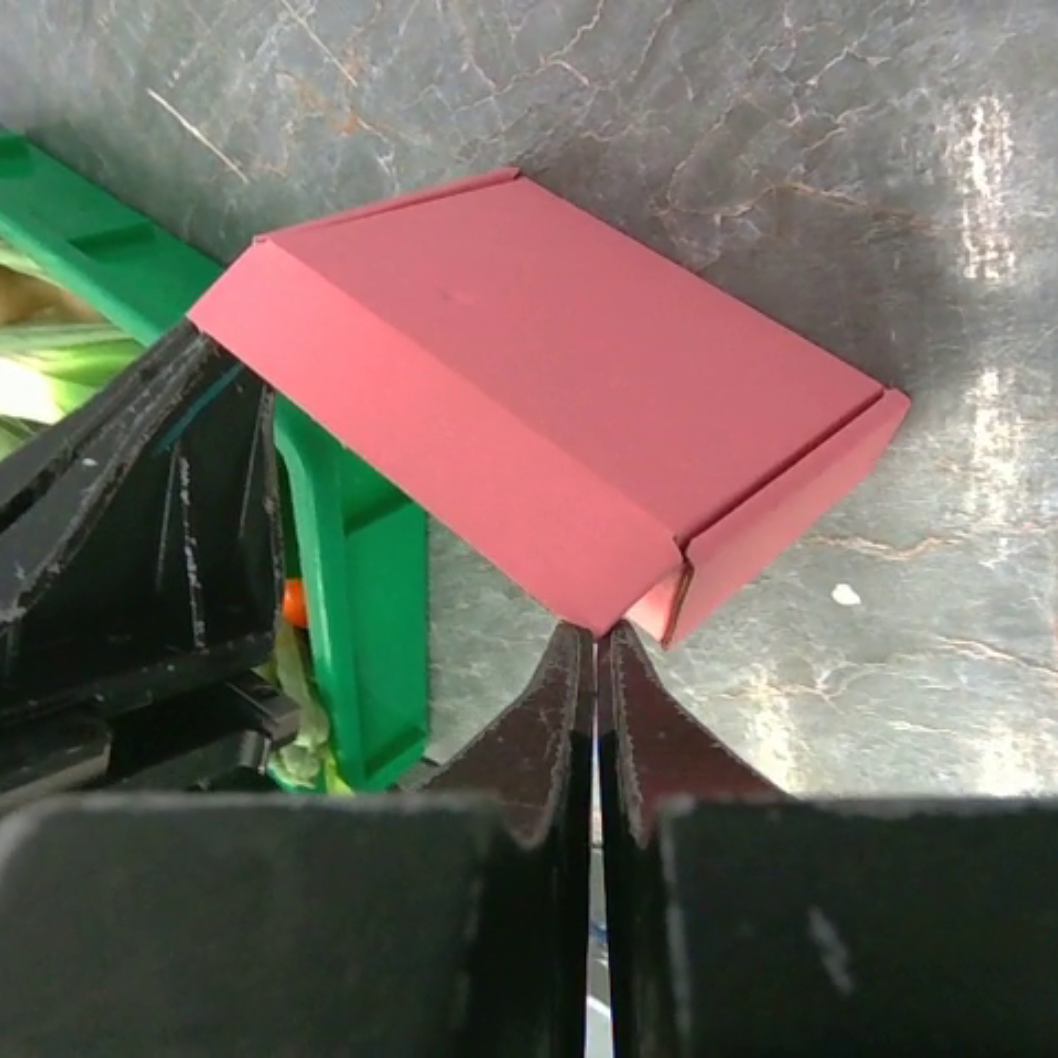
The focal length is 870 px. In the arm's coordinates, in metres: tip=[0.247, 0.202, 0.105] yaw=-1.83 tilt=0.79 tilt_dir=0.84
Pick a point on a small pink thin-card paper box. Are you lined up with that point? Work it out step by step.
Small pink thin-card paper box: pixel (598, 417)
Where the gripper would land if it went straight down: (851, 453)
Offset right in the image ~ -0.020 m
Offset up in the image ~ 0.028 m
Image right, in the arm's axes = (cos(yaw), sin(yaw)) = (cos(-1.83), sin(-1.83)) = (-0.256, -0.967)
Image up, in the arm's axes = (-sin(yaw), cos(yaw)) = (0.967, -0.256)
Move = offset right * image right + offset up * image up = -0.020 * (-0.256, -0.967) + 0.028 * (0.967, -0.256) = (0.032, 0.012) m
Goal = tip + move = (0.247, 0.202) + (0.032, 0.012) = (0.279, 0.214) m
Length of the move = sqrt(0.032**2 + 0.012**2) = 0.034 m
Lined up (within 0.02 m)? 0.034 >= 0.02, so no
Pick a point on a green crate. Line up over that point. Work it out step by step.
Green crate: pixel (362, 552)
Where the gripper would land if it went straight down: (851, 453)
Offset right in the image ~ -0.162 m
Offset up in the image ~ -0.077 m
Image right, in the arm's axes = (cos(yaw), sin(yaw)) = (cos(-1.83), sin(-1.83)) = (-0.256, -0.967)
Image up, in the arm's axes = (-sin(yaw), cos(yaw)) = (0.967, -0.256)
Move = offset right * image right + offset up * image up = -0.162 * (-0.256, -0.967) + (-0.077) * (0.967, -0.256) = (-0.033, 0.176) m
Goal = tip + move = (0.247, 0.202) + (-0.033, 0.176) = (0.214, 0.378) m
Length of the move = sqrt((-0.033)**2 + 0.176**2) = 0.179 m
Lined up to begin with (within 0.02 m)? 0.179 >= 0.02, so no
